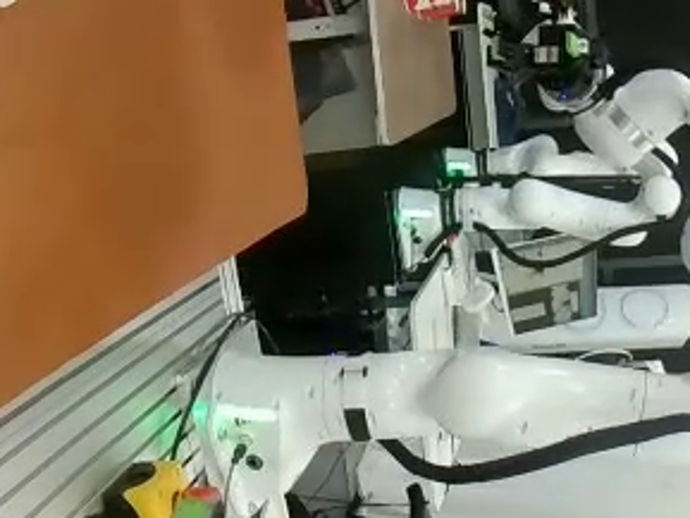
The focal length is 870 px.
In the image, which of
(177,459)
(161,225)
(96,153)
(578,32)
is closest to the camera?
(96,153)

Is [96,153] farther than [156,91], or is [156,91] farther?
[156,91]

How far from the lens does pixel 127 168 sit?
0.744m

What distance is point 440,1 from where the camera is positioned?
2542 millimetres

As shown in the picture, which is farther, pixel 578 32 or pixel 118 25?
pixel 578 32

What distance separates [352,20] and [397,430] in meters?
1.339

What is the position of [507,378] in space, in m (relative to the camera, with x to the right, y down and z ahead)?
(0.188, 0.140, 0.992)

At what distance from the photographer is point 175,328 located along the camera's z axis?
3.267 feet

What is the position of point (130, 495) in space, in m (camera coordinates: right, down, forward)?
(-0.215, 0.229, 0.813)

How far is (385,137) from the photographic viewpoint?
215.3cm

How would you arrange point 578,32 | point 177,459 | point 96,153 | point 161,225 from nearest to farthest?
point 96,153
point 161,225
point 177,459
point 578,32

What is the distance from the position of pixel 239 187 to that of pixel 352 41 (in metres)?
1.476

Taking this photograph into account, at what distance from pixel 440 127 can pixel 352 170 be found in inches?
39.67

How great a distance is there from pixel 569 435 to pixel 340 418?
28.3 centimetres

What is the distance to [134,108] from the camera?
29.81 inches

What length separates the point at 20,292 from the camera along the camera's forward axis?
583 mm

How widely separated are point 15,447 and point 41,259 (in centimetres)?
19.1

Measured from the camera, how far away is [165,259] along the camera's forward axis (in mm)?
804

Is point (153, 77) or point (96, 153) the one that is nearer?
point (96, 153)

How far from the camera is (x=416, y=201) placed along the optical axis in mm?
2177

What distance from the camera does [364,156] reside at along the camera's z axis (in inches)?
90.82

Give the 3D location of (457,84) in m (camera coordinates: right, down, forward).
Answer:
(0.401, -0.637, 3.097)

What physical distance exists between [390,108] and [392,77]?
0.277 ft
